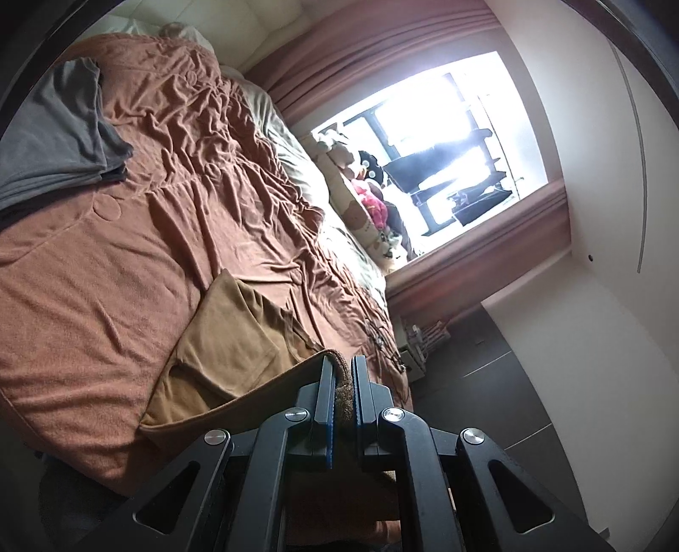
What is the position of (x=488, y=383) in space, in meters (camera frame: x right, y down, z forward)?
(1.119, 0.673, 1.665)

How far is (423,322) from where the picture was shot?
2243 millimetres

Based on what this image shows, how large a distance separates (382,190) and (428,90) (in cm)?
114.0

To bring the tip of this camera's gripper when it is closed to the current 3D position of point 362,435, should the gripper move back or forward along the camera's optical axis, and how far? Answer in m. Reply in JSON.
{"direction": "back", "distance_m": 0.057}

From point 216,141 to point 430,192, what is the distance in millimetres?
1980

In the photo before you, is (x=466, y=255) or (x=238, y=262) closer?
(x=238, y=262)

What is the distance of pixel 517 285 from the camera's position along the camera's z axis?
2.147 m

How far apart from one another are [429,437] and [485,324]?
2394 mm

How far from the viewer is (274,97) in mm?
1263

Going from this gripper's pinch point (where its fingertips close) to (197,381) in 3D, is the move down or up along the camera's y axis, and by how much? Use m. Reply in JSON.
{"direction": "down", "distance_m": 0.077}

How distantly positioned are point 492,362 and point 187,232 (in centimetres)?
212.3

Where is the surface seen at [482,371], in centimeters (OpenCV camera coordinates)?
(111.6, 60.6, 177.1)

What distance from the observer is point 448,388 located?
1.843m

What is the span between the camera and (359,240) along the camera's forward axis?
1.941 meters

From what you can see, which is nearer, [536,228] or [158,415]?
[158,415]

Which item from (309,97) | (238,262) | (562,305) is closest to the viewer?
(238,262)

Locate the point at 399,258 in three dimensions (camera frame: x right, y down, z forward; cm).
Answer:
(49.9, -30.4, 217.0)

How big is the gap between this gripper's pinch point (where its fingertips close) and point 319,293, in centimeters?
70.0

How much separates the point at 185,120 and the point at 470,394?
2.205 m

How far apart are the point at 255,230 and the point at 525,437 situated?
6.243 ft

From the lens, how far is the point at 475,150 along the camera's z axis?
1961 mm

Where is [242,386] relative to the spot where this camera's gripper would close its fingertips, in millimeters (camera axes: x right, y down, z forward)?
(-150, 105, 226)

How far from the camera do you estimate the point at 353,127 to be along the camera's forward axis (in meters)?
2.179

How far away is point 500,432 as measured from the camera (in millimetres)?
1330

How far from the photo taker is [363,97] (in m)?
1.390

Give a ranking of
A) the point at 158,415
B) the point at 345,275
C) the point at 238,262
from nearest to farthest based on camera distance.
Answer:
the point at 158,415
the point at 238,262
the point at 345,275
